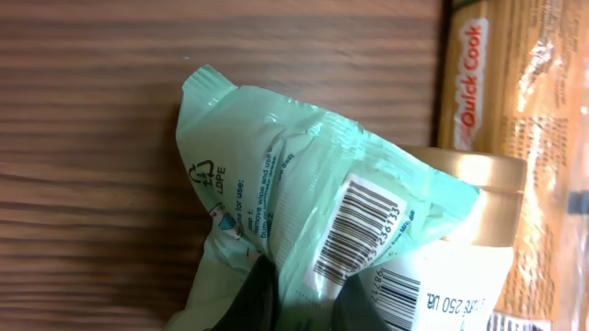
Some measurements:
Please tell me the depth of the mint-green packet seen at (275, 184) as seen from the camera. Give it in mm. 75 mm.
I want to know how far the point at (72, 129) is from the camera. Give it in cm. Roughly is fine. About 11 cm.
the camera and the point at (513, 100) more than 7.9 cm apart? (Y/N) Y
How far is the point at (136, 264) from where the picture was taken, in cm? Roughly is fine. It's roughly 11 cm from the lens.
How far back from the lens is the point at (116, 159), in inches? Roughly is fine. I'd say 4 in.
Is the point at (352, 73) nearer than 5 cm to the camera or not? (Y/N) N
